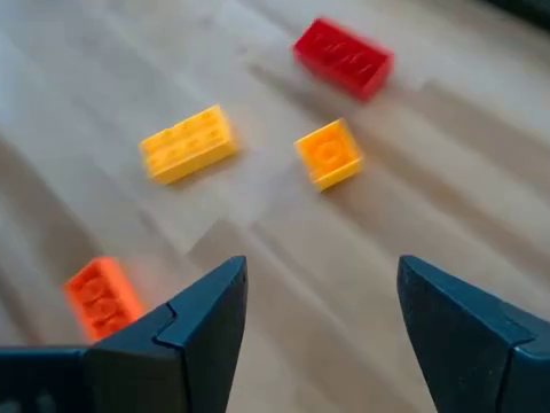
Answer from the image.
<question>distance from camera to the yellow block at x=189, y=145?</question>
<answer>Roughly 26.7 centimetres</answer>
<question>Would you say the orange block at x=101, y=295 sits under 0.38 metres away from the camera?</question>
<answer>Yes</answer>
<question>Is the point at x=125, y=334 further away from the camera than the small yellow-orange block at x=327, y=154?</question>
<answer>No</answer>
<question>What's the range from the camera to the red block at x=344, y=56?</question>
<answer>Roughly 25.4 centimetres</answer>
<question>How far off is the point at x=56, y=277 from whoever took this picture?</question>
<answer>Roughly 28.7 centimetres</answer>
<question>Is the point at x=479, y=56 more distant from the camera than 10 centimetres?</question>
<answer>Yes</answer>
